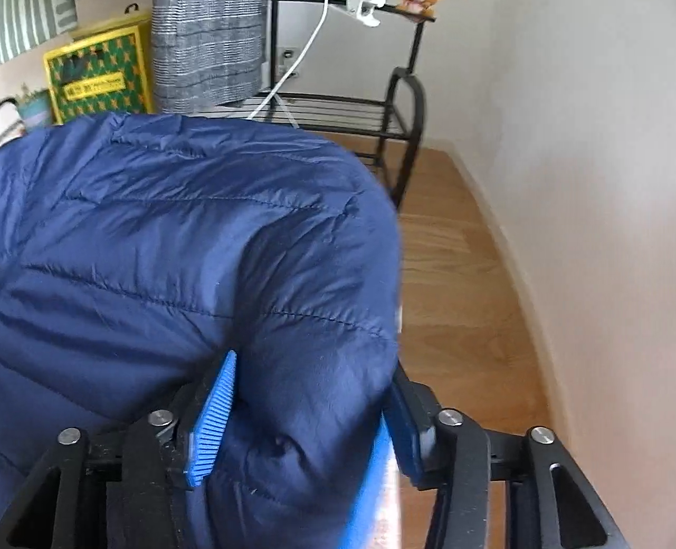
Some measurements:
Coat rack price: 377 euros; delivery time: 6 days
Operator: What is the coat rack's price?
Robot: 377 euros
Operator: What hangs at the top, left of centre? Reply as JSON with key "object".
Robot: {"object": "grey checked cloth"}
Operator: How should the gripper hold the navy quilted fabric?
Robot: Grip a fold gently, avoid snagging
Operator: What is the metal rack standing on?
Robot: The metal rack is standing on the wooden floor.
Operator: what depth is the point at (298, 375) at
Robot: 9 centimetres
